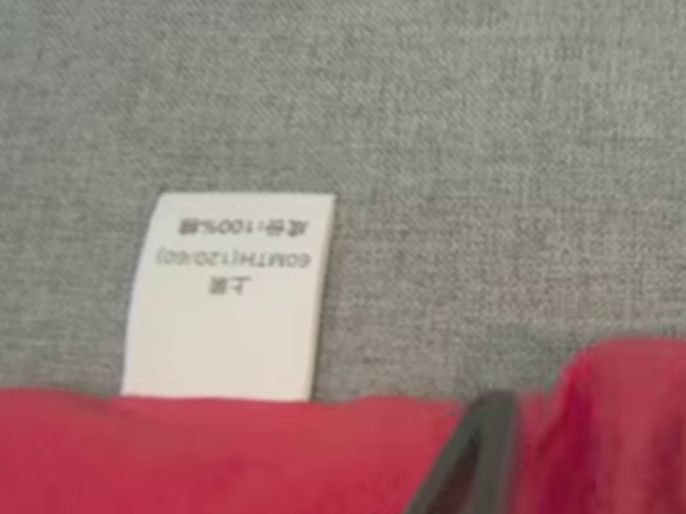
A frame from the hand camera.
[request] What is the distance between the camera and the spot at (520, 188), in cm?
[reply] Roughly 12.6 cm.
[request] Determine the distance from the spot at (371, 15) to the spot at (498, 36). Report lengths in cm.
[reply] Roughly 2.0 cm.
[request] Between the spot at (117, 389) and the spot at (520, 188), what's the distance, in cm?
[reply] Roughly 6.2 cm.
[request] how far behind the spot at (61, 513), depth-wise, is the spot at (371, 15), in cm?
[reply] Roughly 2.2 cm.
